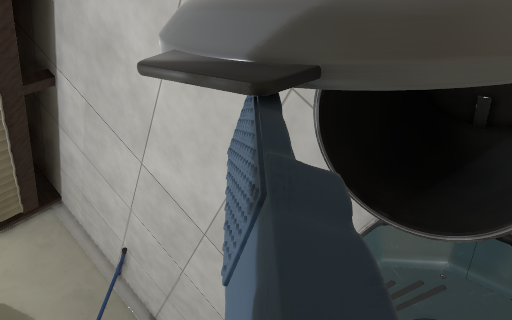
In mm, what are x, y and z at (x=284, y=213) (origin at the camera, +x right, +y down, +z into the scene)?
(5, 10, 73)

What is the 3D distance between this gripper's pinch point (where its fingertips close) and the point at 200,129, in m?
1.07

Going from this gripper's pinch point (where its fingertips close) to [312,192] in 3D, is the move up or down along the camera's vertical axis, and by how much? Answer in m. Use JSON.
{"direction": "down", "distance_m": 0.024}

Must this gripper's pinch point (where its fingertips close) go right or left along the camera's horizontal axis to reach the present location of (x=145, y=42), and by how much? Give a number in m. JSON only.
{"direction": "left", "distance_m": 0.340}

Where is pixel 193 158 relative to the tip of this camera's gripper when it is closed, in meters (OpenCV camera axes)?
(-0.208, 0.011, 1.156)

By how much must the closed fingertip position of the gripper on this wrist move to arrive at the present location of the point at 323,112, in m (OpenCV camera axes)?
(0.088, -0.040, 0.310)

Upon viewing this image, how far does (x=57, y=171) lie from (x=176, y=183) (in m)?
1.31

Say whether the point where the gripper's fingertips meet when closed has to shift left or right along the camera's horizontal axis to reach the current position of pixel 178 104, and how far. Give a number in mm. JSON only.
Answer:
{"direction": "left", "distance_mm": 243}

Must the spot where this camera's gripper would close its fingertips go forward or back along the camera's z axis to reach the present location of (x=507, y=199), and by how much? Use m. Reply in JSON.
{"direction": "forward", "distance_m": 0.268}

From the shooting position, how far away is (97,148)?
1801mm

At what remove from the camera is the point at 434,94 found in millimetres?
663

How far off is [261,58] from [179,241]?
1.61m

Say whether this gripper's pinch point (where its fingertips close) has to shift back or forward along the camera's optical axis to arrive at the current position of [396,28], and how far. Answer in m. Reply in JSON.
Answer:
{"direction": "back", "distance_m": 0.020}

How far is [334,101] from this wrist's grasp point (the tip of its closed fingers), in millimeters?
345

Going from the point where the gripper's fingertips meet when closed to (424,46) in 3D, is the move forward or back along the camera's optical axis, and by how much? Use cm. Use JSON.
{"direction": "back", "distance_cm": 2.4}

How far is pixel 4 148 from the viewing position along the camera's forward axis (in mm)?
1828

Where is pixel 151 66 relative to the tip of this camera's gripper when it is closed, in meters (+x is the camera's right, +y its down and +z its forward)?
(-0.033, -0.019, 0.002)

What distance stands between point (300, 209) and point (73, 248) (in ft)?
8.90

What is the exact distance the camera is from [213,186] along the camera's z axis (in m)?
1.29

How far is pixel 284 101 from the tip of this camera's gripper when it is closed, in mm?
797
